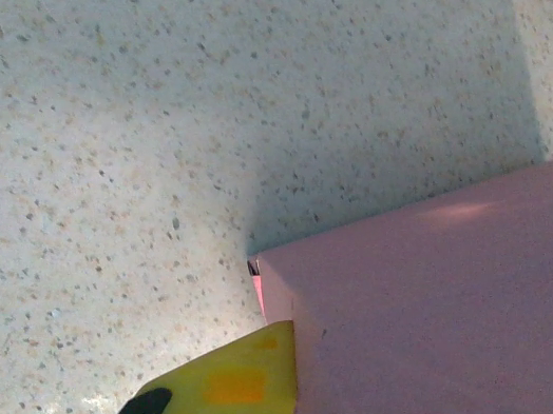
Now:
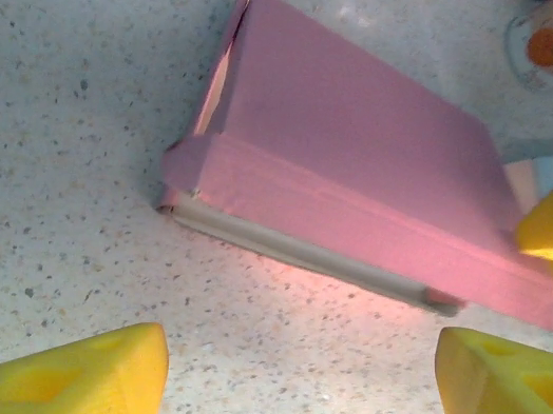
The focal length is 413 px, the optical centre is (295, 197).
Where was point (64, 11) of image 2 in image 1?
[149, 145]
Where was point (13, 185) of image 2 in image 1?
[123, 337]
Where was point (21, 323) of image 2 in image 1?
out of view
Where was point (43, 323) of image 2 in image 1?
out of view
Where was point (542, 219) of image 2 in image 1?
out of view
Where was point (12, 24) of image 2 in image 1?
[101, 172]
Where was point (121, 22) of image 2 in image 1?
[207, 144]
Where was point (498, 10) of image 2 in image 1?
out of view
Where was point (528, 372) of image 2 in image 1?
on the gripper
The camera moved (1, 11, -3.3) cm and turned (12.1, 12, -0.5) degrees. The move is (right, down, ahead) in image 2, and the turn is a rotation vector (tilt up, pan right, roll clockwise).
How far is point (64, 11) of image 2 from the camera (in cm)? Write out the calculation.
In image 1: (149, 145)
Lens distortion: small
With the camera's turn undone = (149, 145) rotated by (-12.1, -12, 0.5) degrees = (43, 230)
Shift in y = 230 - 11 = 219 px
Pixels from centre = 230 - 197 = 33 px
Depth = (focal length * move down - pixels from centre * move ahead) / shift = (413 * 11 - 33 * (-3.3)) / 219 = (4543 - (-108.9)) / 219 = 4651.9 / 219 = 21.2 cm
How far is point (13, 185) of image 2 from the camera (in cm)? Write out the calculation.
In image 1: (123, 337)
Lens distortion: small
With the camera's turn undone = (123, 337) rotated by (-12.1, -12, 0.5) degrees = (-20, 469)
Shift in y = 469 - 185 = 284 px
Pixels from centre = 469 - 197 = 272 px
Depth = (focal length * move down - pixels from centre * move ahead) / shift = (413 * 11 - 272 * (-3.3)) / 284 = (4543 - (-897.6)) / 284 = 5440.6 / 284 = 19.2 cm
